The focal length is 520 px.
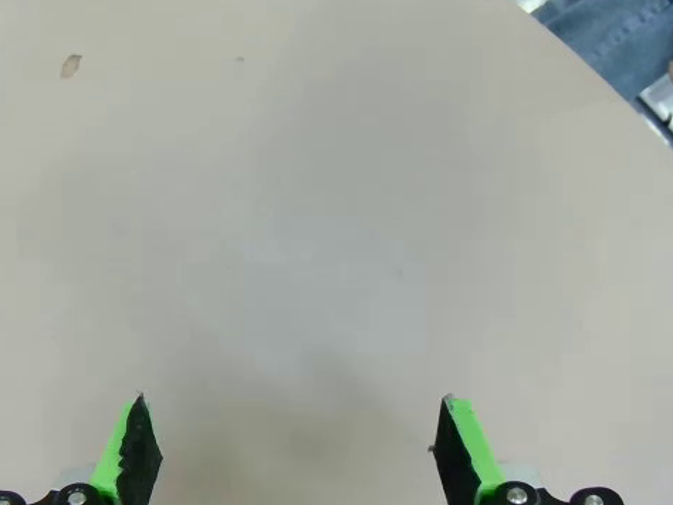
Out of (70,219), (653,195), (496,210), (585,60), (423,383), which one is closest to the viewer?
(70,219)

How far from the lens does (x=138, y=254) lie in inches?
9.44

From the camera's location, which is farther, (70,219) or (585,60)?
(585,60)

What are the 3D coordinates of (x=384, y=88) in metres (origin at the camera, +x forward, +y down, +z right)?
(0.287, -0.094, 0.028)

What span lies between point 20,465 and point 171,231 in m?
0.14

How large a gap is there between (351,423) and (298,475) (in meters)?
0.04

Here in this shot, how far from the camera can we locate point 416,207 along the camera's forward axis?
0.912ft

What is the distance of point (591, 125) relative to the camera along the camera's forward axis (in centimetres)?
32.1

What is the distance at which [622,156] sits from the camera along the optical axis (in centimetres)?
32.4

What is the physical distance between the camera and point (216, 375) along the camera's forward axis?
0.24 metres

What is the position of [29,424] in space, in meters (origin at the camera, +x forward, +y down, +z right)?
(0.212, 0.086, -0.150)

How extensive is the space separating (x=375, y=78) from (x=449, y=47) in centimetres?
5.9

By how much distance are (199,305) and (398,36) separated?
19.8 centimetres

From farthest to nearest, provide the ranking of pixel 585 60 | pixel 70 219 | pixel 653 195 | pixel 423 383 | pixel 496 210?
pixel 585 60 → pixel 653 195 → pixel 496 210 → pixel 423 383 → pixel 70 219

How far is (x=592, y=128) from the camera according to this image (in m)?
0.32

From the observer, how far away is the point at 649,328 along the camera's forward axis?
0.30 meters

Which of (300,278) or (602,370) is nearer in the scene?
(300,278)

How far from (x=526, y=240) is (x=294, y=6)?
195 millimetres

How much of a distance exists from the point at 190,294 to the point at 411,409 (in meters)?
0.13

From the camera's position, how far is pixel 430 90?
0.29 metres

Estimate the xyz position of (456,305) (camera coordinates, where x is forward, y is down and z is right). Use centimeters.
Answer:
(27.4, 2.9, 6.5)

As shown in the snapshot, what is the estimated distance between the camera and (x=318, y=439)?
0.803ft

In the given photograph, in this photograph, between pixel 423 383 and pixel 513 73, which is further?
pixel 513 73
